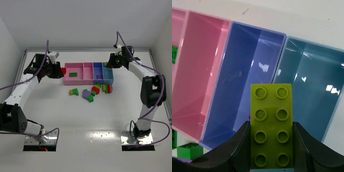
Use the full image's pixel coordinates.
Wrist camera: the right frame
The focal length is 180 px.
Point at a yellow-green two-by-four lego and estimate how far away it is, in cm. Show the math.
Position in the image: (272, 124)
Opposite edges: (270, 84), (272, 169)
Apparent size = sqrt((272 - 270)**2 + (169 - 84)**2) = 85 px
True size ~ 6.2 cm
Depth = focal length * true size / apparent size = 180 * 6.2 / 85 = 13.1 cm
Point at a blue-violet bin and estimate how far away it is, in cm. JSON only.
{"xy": [245, 74], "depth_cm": 28.0}
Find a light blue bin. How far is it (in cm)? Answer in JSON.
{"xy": [317, 88], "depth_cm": 24.8}
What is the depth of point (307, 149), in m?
0.09
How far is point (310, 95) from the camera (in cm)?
25.2
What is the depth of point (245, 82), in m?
0.29
